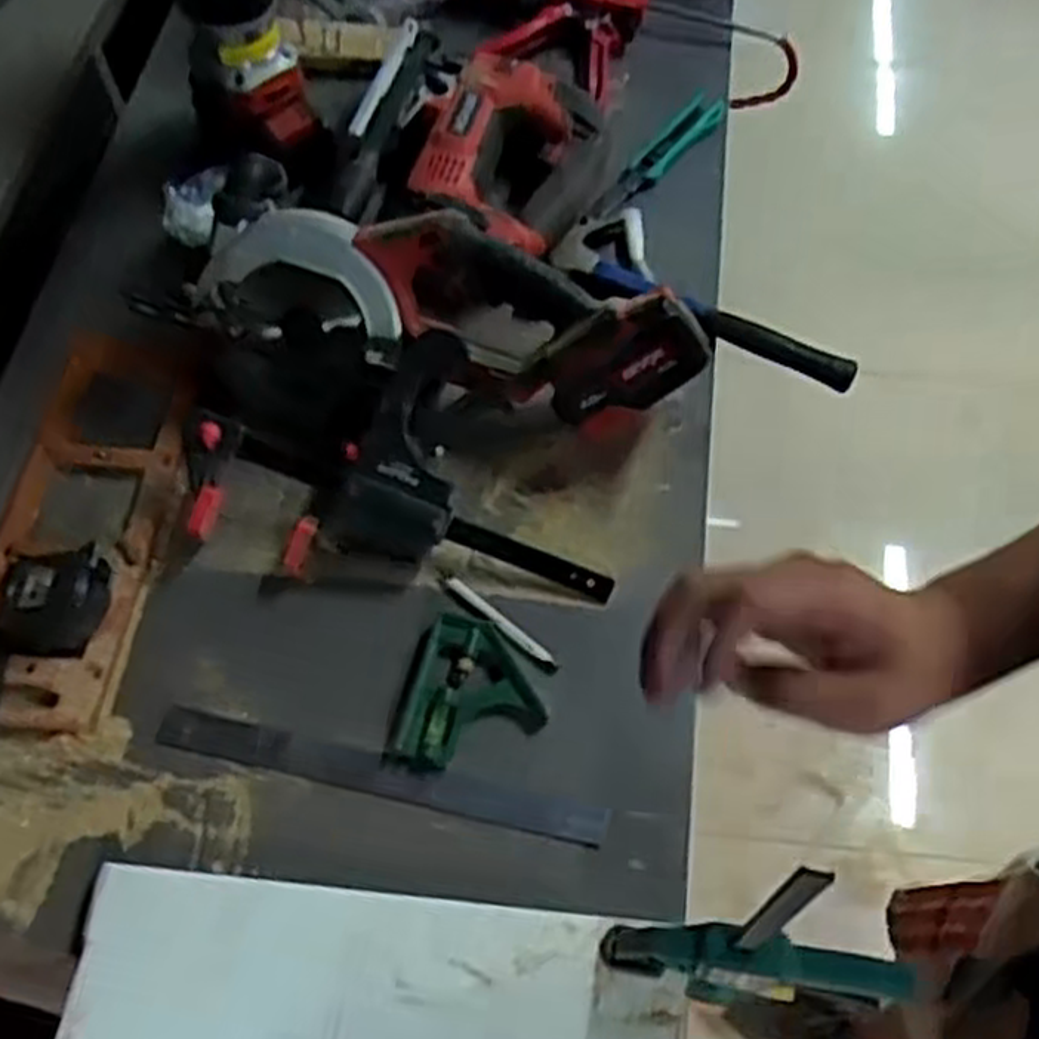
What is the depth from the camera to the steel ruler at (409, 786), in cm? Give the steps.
Edge pixels: (159, 724), (603, 835)
Physical span parallel to the image plane ≈ 30.6 cm
Apparent span = sqrt((603 - 159)^2 + (835 - 724)^2) = 458 px
Focal length ≈ 1110 px
Distance = focal length * physical span / apparent span = 1110 * 30.6 / 458 = 74.2 cm
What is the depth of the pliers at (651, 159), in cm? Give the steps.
Edge pixels: (590, 218), (722, 98)
Physical span parallel to the image plane ≈ 17.3 cm
Apparent span = sqrt((722 - 590)^2 + (218 - 98)^2) = 178 px
Distance = focal length * physical span / apparent span = 1110 * 17.3 / 178 = 107.9 cm
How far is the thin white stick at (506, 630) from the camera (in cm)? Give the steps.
Edge pixels: (441, 577), (557, 670)
Physical span parallel to the image plane ≈ 10.8 cm
Apparent span = sqrt((557 - 441)^2 + (670 - 577)^2) = 149 px
Distance = focal length * physical span / apparent span = 1110 * 10.8 / 149 = 80.5 cm
